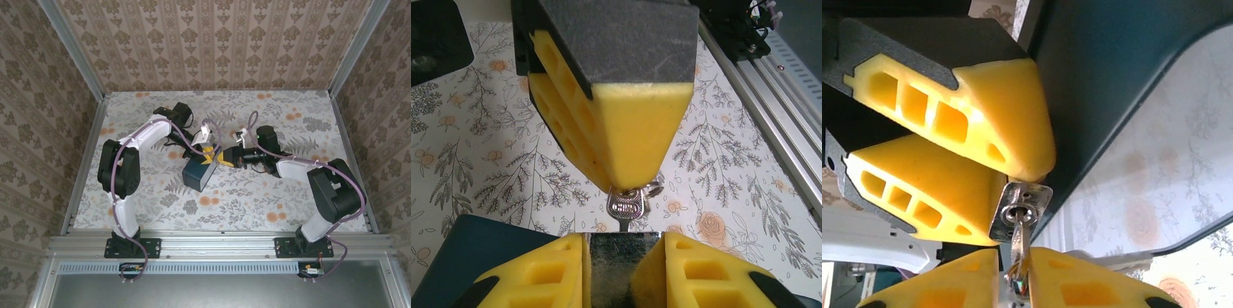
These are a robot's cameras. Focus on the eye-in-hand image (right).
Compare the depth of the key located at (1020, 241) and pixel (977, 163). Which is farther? pixel (977, 163)
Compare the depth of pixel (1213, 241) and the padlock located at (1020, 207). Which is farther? pixel (1213, 241)
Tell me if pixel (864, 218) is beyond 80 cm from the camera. No.
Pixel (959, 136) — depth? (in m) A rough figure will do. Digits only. 0.10
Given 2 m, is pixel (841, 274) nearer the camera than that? Yes.
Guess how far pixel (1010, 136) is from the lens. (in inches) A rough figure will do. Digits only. 4
